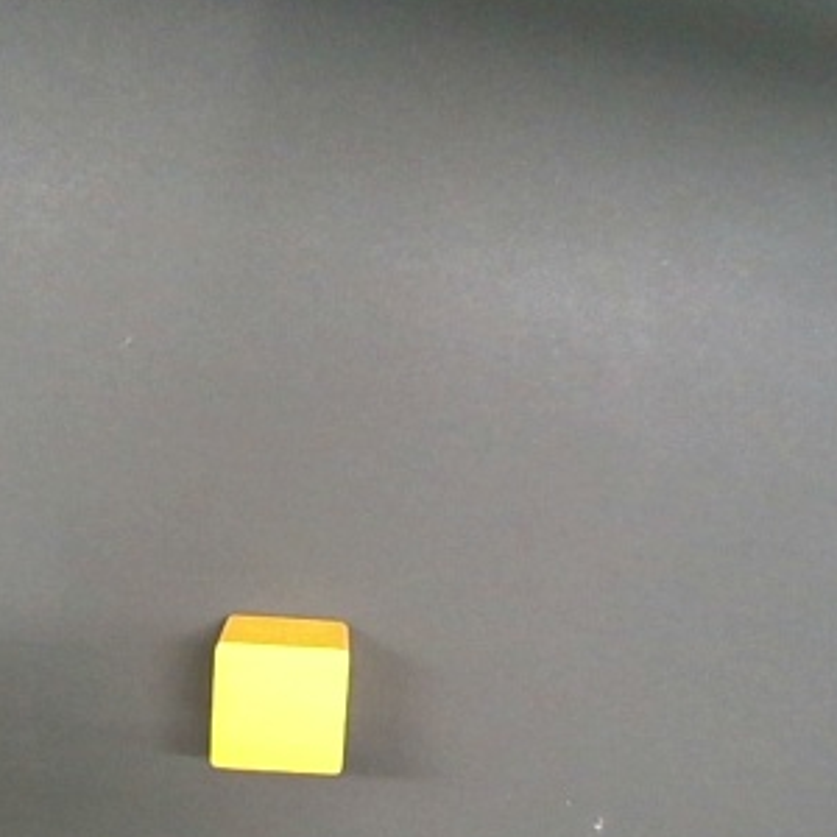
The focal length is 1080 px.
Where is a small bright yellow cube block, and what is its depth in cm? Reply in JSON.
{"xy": [280, 665], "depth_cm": 40.5}
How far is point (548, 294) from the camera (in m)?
0.432
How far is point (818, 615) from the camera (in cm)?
45.5
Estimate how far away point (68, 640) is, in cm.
45.0
